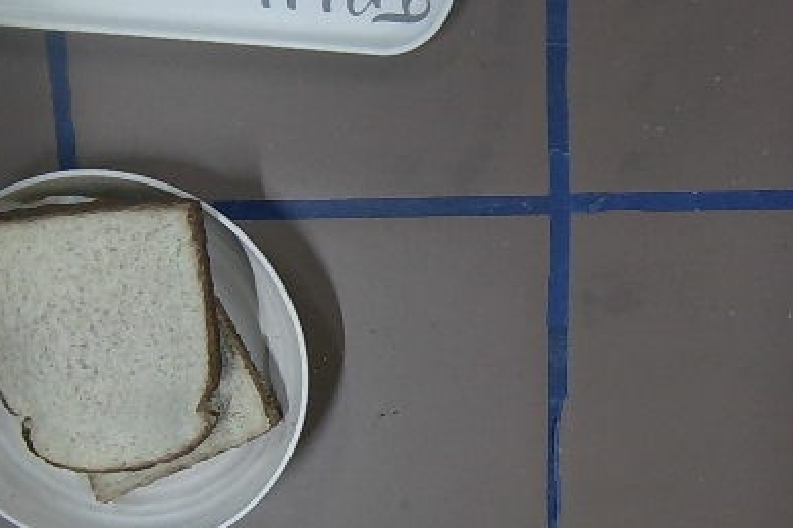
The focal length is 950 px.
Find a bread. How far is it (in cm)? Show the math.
Pixel: (92, 292)
Opposite edges: (72, 204), (109, 469)
Apparent size = √((109 - 72)² + (469 - 204)²) = 268 px
Actual size ≈ 13.5 cm
Distance from the camera = focal length · actual size / apparent size = 950 · 13.5 / 268 = 47.9 cm
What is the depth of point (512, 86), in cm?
46.0
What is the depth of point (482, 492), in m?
0.510
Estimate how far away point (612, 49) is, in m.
0.456
